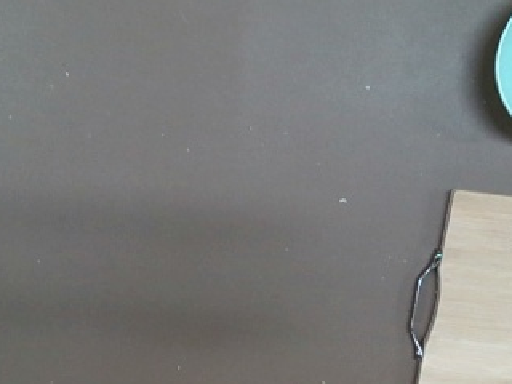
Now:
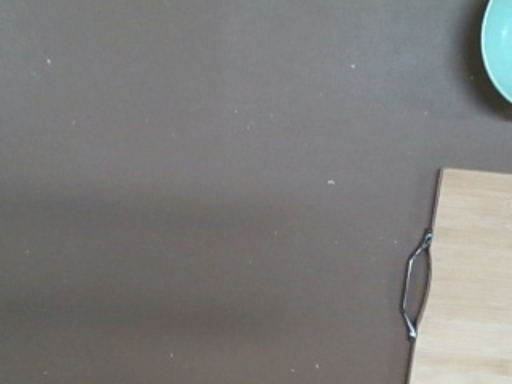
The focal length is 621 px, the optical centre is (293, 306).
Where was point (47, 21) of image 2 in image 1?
[66, 35]
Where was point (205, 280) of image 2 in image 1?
[214, 295]
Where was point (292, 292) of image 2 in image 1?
[300, 308]
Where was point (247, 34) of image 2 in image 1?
[264, 53]
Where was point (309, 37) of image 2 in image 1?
[325, 58]
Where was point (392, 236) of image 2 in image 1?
[402, 255]
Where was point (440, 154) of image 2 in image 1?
[451, 176]
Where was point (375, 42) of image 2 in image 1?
[390, 64]
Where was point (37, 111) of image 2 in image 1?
[53, 122]
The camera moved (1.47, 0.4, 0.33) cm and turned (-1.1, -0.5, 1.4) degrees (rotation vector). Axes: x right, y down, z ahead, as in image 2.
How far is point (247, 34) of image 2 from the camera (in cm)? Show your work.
Match in image 1: (264, 53)
Lens distortion: small
With the camera's turn undone = (264, 53) rotated by (1.1, 0.5, -1.4) degrees = (263, 40)
Shift in x = 263 − 247 = 16 px
Pixels from centre = 263 − 293 = -30 px
Depth = (focal length × move right − pixels from centre × move ahead) / shift = (621 × 1.47 − (-30) × 0.33) / 16 = (912.87 − (-9.9)) / 16 = 922.77 / 16 = 57.7 cm
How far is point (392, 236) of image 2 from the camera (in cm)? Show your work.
Match in image 1: (402, 255)
Lens distortion: small
With the camera's turn undone = (402, 255) rotated by (1.1, 0.5, -1.4) degrees = (406, 240)
Shift in x = 406 − 392 = 14 px
Pixels from centre = 406 − 293 = 113 px
Depth = (focal length × move right − pixels from centre × move ahead) / shift = (621 × 1.47 − 113 × 0.33) / 14 = (912.87 − 37.29) / 14 = 875.58 / 14 = 62.5 cm
